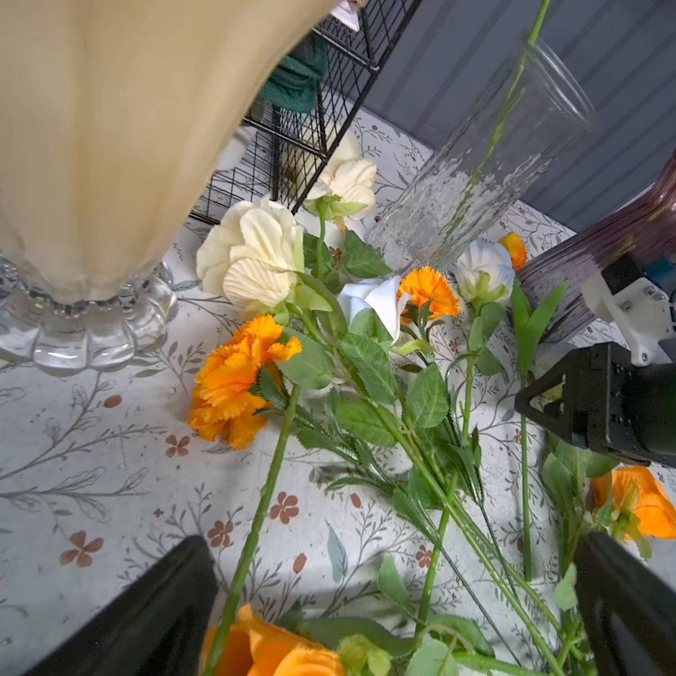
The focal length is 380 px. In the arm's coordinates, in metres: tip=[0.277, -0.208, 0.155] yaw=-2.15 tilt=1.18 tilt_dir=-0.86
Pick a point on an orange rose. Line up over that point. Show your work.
Orange rose: at (260, 648)
Where the gripper would land: (237, 591)
Offset right in the picture ~ -0.002 m
Offset up in the picture ~ -0.021 m
Picture right, in the arm's axes = (cos(yaw), sin(yaw)) = (cos(-2.15), sin(-2.15)) = (-0.547, -0.837)
Picture up, in the arm's axes = (-sin(yaw), cos(yaw)) = (0.837, -0.547)
Move = offset right * picture right + offset up * picture up = -0.002 * (-0.547, -0.837) + (-0.021) * (0.837, -0.547) = (-0.016, 0.013) m
Goal = tip + move = (0.277, -0.208) + (-0.016, 0.013) = (0.261, -0.195) m
Distance to move = sqrt((-0.016)**2 + 0.013**2) = 0.021 m
Lined up to begin with (within 0.02 m)? 0.021 >= 0.02, so no
